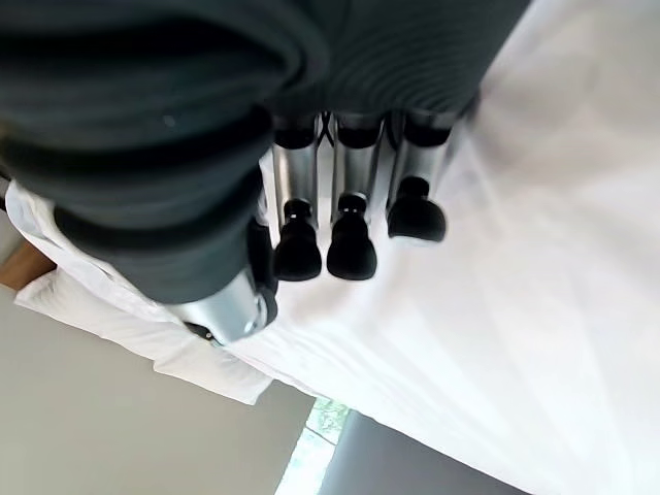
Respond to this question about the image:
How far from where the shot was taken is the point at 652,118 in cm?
9.3

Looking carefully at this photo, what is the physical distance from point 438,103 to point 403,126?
0.028 m

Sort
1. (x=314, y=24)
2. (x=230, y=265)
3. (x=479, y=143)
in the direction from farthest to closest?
(x=479, y=143)
(x=230, y=265)
(x=314, y=24)

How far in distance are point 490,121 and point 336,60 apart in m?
0.079

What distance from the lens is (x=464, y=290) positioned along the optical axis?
0.611 feet

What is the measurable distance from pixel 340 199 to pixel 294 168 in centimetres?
2.2

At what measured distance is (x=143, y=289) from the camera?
0.084m

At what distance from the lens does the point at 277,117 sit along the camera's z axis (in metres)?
0.114

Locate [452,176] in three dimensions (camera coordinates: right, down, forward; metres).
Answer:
(0.059, -0.037, 0.140)

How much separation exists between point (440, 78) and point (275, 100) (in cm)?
4.1

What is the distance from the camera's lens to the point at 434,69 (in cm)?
7.0

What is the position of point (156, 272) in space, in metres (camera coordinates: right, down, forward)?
(-0.037, 0.002, 0.077)

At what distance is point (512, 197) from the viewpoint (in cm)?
13.4

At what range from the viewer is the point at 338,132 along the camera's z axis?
115 mm

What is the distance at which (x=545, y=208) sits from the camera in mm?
130

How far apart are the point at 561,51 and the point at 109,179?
12.3 cm

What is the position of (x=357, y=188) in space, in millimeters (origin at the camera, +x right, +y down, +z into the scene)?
(16, -29, 125)

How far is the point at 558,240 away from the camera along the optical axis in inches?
5.39

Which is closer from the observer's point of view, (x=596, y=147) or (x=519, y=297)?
(x=596, y=147)

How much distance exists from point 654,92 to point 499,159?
45 millimetres

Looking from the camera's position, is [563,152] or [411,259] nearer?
[563,152]

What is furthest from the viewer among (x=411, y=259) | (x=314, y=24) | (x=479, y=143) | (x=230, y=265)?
(x=411, y=259)
